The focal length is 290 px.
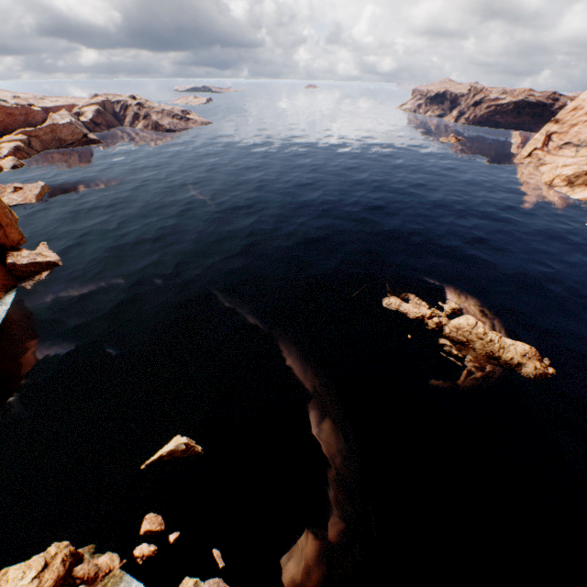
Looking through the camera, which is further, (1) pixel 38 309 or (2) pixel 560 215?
(2) pixel 560 215

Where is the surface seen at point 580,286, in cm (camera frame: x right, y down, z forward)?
(3961, -95, 4056)

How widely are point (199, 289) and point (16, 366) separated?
19464mm

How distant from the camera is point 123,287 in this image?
128 ft

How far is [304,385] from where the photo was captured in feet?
90.8

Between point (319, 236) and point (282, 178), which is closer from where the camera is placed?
point (319, 236)

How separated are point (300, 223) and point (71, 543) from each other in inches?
1929

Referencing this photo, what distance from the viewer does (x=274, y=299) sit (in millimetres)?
37531

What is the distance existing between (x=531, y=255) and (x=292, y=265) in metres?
38.5

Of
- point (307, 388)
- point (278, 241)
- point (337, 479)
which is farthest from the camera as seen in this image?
point (278, 241)

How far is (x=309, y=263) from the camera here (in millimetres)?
44219

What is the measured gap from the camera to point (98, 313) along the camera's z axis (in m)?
35.1

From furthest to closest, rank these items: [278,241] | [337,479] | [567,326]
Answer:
[278,241] → [567,326] → [337,479]

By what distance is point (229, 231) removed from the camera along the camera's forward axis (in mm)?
52000

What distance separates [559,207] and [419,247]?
131ft

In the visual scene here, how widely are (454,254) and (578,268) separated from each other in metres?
17.6

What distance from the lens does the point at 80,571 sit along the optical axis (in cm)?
1670

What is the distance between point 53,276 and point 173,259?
15879 mm

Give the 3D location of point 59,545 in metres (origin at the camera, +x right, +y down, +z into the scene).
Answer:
(-13.92, 14.96, 17.44)

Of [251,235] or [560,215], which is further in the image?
[560,215]

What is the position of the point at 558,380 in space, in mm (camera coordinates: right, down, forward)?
(25737, 8430, 28547)

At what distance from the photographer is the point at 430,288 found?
3975 cm

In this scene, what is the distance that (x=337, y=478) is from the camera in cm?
2161
